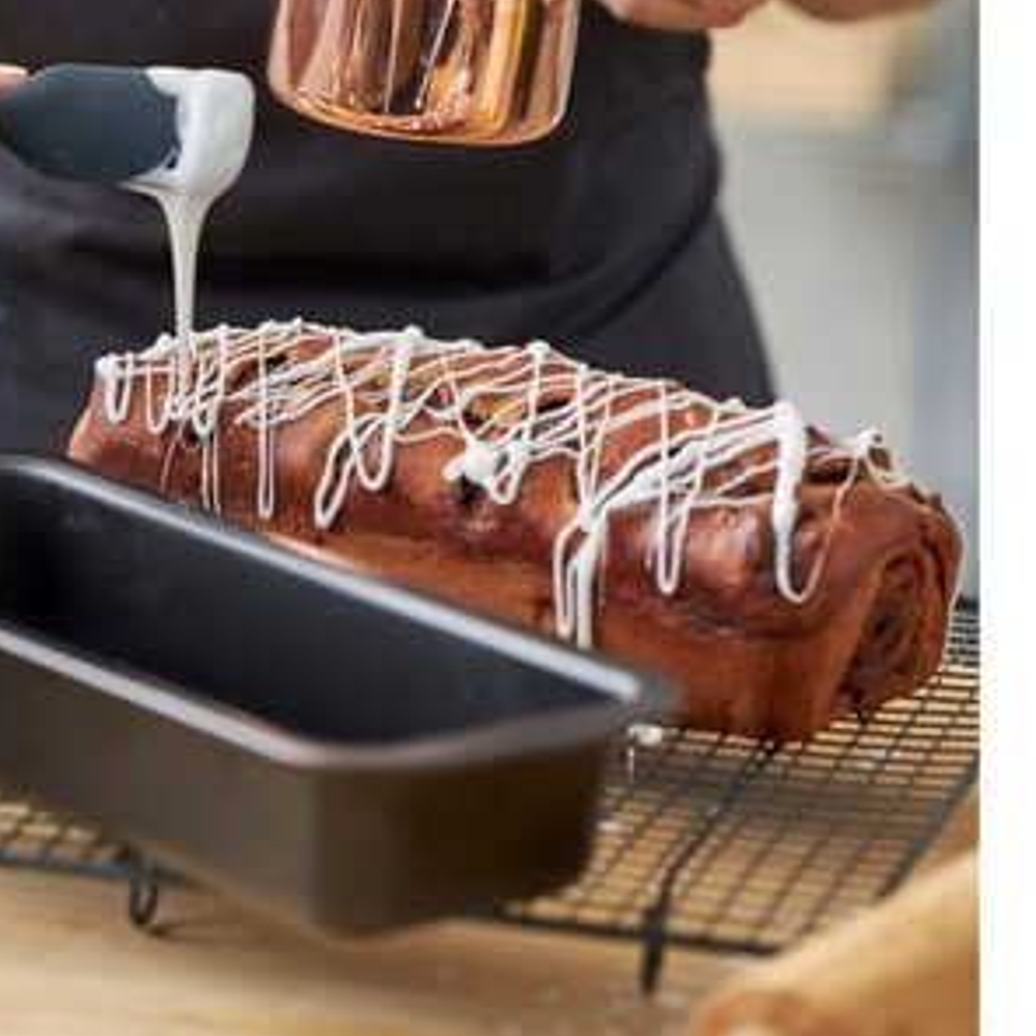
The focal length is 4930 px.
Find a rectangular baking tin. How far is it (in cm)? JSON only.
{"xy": [190, 684], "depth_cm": 144.7}
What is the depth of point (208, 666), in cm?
144.4
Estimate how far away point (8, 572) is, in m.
1.50
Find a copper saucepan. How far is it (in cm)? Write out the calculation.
Position in the image: (425, 26)
Edge pixels: (278, 15), (575, 40)
Apparent size = √((575 - 278)² + (40 - 15)²) = 298 px
True size ≈ 9.4 cm
Distance from the camera = focal length × true size / apparent size = 4930 × 9.4 / 298 = 155.5 cm
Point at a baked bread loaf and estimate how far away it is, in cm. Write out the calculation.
Position in the image: (561, 505)
Edge pixels: (99, 372), (946, 617)
Apparent size = √((946 - 99)² + (617 - 372)²) = 882 px
True size ≈ 26.7 cm
Distance from the camera = focal length × true size / apparent size = 4930 × 26.7 / 882 = 149.2 cm
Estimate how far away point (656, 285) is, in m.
1.83
